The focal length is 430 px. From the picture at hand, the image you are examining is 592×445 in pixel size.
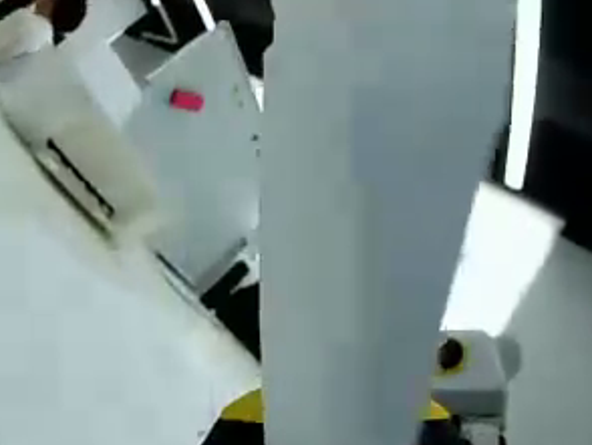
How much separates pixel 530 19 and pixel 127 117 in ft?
6.145

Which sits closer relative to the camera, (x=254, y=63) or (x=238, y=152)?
(x=238, y=152)

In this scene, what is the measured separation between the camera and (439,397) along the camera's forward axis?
9.41 inches

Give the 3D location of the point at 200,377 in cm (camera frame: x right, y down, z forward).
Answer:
(-11.6, 18.8, 48.2)

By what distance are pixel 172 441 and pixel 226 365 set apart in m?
0.514

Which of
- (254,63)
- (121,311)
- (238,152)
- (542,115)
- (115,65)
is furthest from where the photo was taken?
(254,63)

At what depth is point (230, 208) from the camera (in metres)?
1.627

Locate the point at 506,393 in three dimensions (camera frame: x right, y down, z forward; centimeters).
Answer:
(13.5, 11.5, 23.9)

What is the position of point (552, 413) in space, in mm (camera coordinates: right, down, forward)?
(1569, 1243, 2117)

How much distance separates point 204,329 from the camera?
91.5cm

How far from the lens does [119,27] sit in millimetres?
4767

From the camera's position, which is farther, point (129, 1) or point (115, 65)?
point (129, 1)

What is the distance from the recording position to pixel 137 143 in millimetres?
1158

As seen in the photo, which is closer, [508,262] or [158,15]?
[508,262]

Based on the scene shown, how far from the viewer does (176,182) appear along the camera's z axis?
4.414 ft

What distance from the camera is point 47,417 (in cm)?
14.8

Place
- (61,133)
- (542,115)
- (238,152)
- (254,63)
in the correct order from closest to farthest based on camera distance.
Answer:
(61,133), (238,152), (542,115), (254,63)

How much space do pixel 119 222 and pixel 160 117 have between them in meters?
0.434

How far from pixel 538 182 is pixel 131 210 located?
3.151 m

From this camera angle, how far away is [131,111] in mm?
1035

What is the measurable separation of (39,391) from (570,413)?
9.472ft

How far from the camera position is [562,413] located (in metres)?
2.095

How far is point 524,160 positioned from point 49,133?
2695 mm
